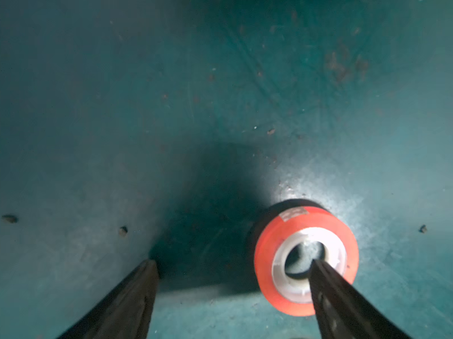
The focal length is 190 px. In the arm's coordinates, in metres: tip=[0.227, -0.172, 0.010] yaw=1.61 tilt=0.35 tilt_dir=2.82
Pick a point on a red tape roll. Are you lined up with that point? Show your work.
Red tape roll: at (264, 256)
Spot straight below the gripper: (234, 269)
Gap right in the picture ≈ 0.013 m
Gap up in the picture ≈ 0.010 m
Picture right, in the arm's axes = (cos(yaw), sin(yaw)) = (cos(1.61), sin(1.61)) = (-0.039, 0.999)
Picture up, in the arm's axes = (-sin(yaw), cos(yaw)) = (-0.999, -0.039)
Move = gap right × picture right + gap up × picture up = 0.013 × (-0.039, 0.999) + 0.010 × (-0.999, -0.039) = (-0.010, 0.013) m
Target = tip + move = (0.227, -0.172) + (-0.010, 0.013) = (0.217, -0.159) m
Distance to move = √((-0.010)² + 0.013²) = 0.016 m
Lined up (within 0.02 m)? 0.016 < 0.02, so yes
